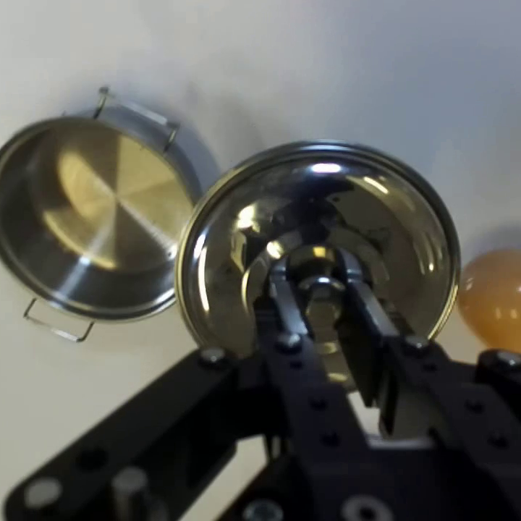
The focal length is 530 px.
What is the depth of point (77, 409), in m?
0.348
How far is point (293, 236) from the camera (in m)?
0.184
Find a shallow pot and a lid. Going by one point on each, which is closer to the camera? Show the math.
Shallow pot: at (87, 221), depth ≈ 27.2 cm
Lid: at (316, 213), depth ≈ 18.4 cm
Comparison: 18.4 < 27.2
Closer to the camera: lid
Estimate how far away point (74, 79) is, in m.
0.238
